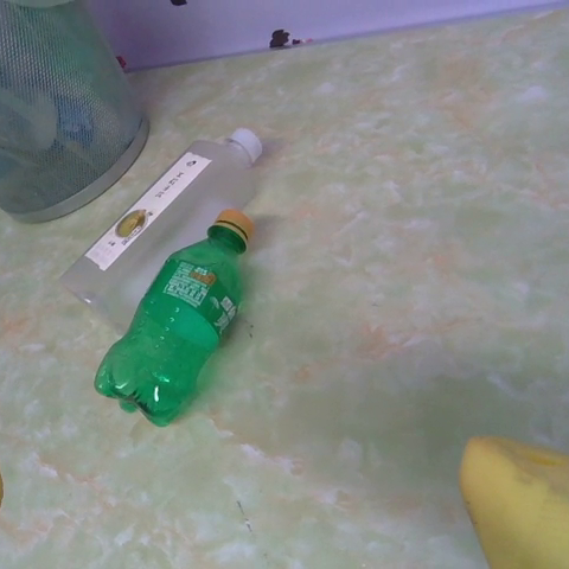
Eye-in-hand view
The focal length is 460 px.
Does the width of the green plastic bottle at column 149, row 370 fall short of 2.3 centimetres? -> no
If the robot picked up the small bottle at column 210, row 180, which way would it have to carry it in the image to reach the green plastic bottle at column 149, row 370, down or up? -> down
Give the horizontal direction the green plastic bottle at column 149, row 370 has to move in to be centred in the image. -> right
